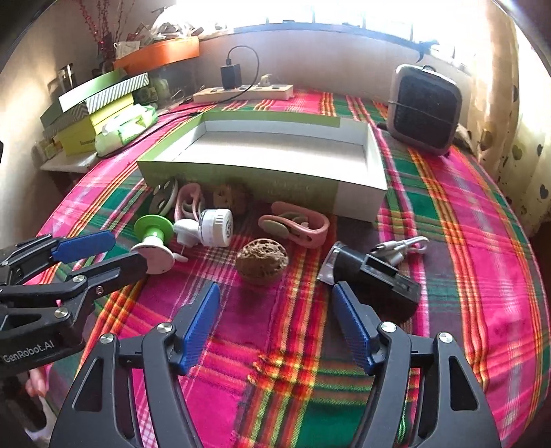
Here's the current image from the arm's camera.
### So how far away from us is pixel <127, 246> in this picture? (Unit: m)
0.159

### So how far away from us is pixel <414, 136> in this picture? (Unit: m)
0.248

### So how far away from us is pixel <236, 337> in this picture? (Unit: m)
0.112

